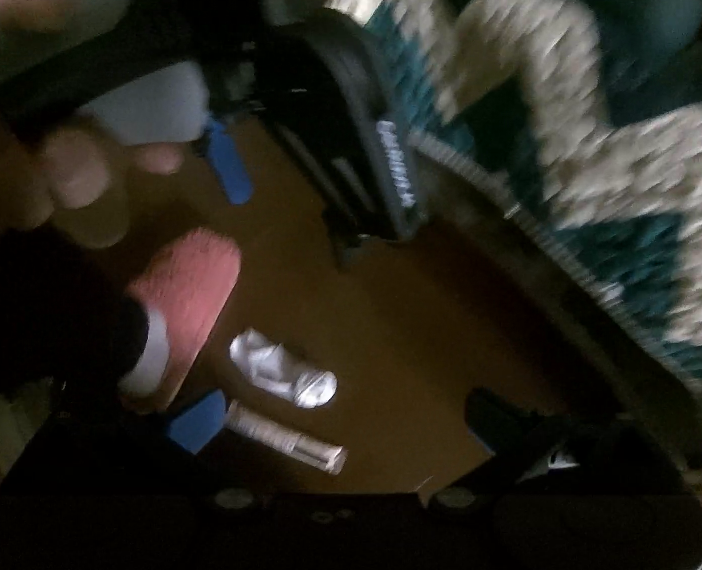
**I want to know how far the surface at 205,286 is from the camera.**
47.3 cm

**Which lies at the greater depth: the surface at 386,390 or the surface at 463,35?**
The surface at 386,390

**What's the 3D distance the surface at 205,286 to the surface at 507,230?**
39.0 cm

